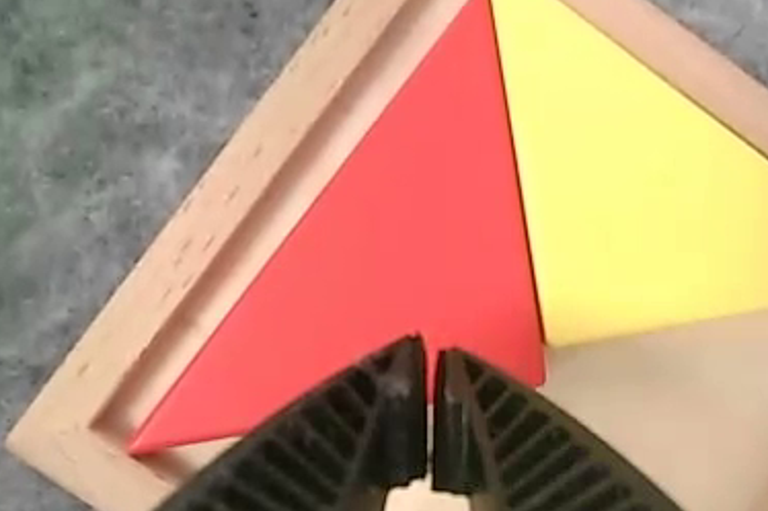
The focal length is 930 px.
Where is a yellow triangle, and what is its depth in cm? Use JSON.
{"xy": [664, 220], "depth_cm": 16.0}
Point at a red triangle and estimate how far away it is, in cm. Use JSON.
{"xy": [411, 245], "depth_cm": 15.4}
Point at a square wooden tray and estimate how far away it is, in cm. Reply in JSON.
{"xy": [754, 415], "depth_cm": 16.8}
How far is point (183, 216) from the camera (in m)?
0.153
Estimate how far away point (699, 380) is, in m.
0.167
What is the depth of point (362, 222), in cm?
15.4
